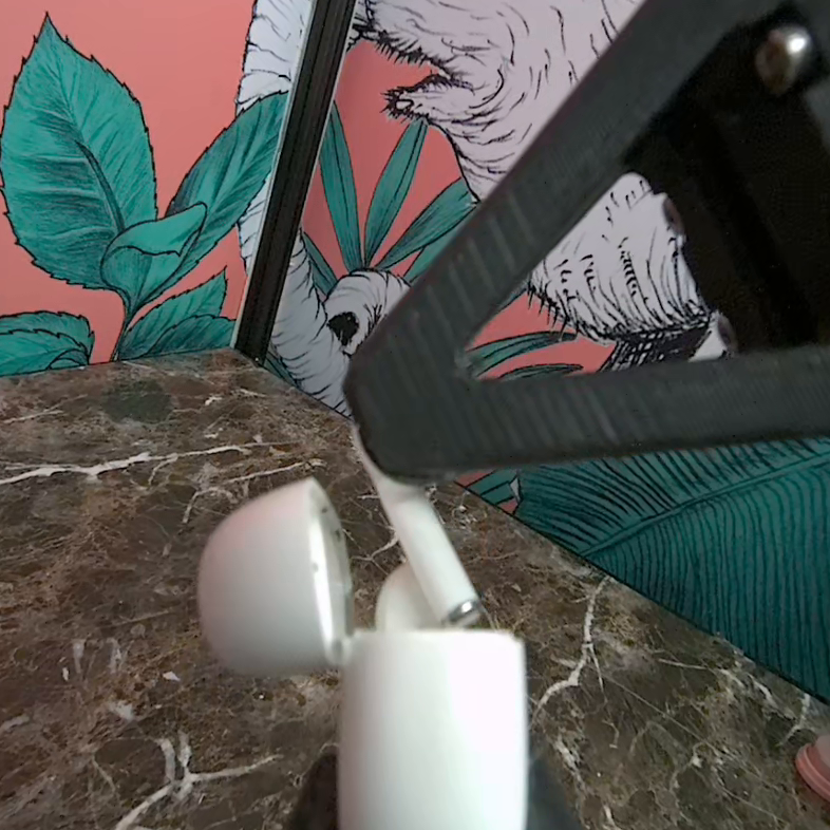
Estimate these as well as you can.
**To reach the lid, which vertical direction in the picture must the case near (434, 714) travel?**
Up

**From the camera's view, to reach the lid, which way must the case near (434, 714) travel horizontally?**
Left

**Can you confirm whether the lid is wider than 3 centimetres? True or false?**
False

